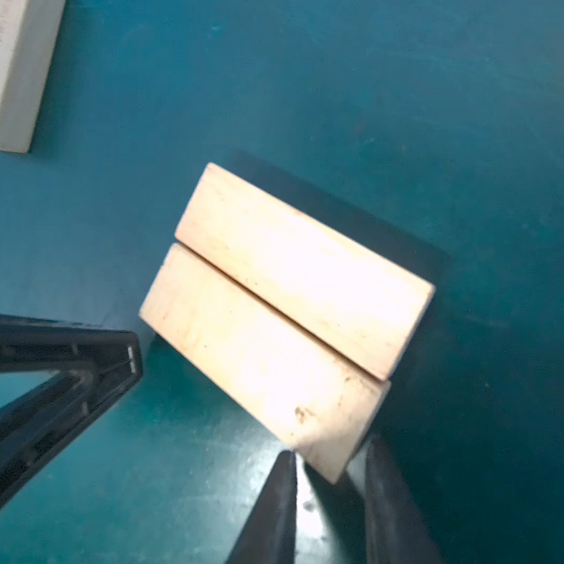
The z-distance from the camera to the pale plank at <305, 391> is 9.0 centimetres.
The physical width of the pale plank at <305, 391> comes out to 2.5 centimetres.
